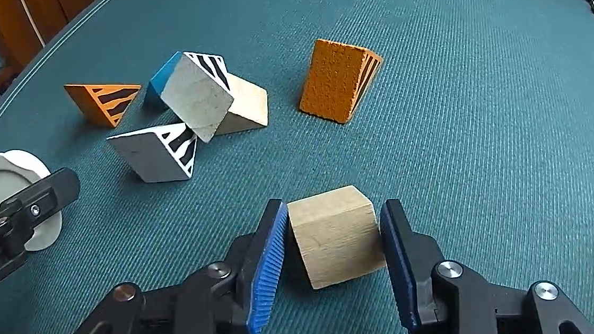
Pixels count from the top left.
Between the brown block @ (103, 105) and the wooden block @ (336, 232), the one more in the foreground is the wooden block.
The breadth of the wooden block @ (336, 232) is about 2.8 cm.
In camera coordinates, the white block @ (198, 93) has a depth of 15.4 cm.
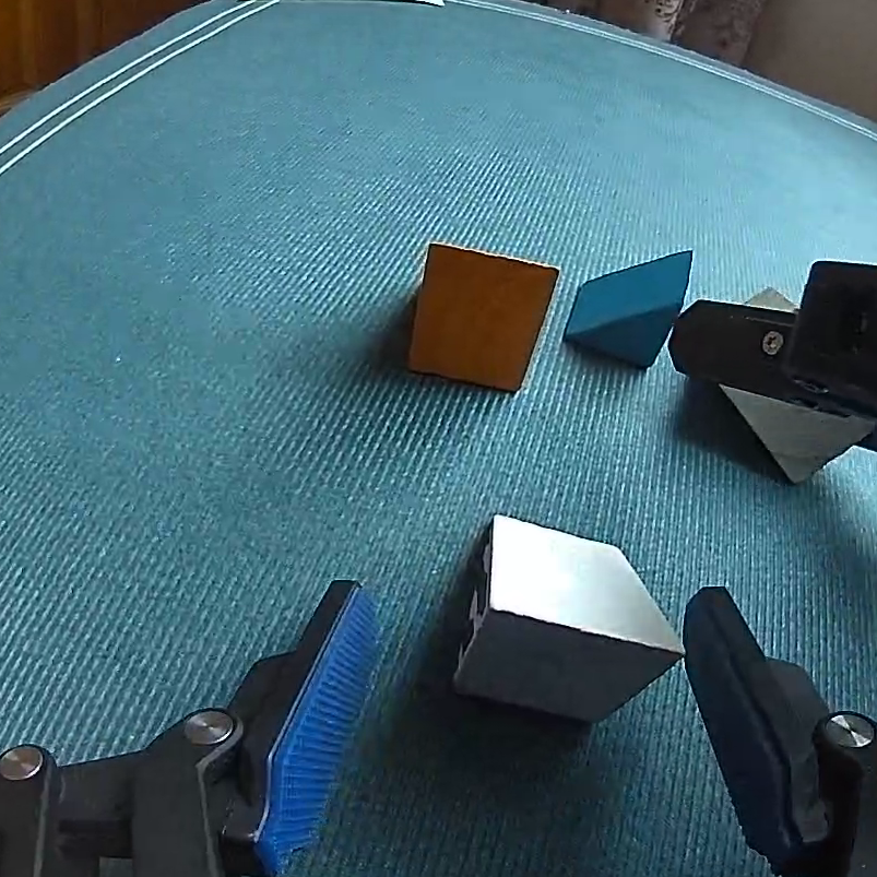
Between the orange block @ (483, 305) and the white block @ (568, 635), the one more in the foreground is the white block.
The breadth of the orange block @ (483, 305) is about 2.9 cm.
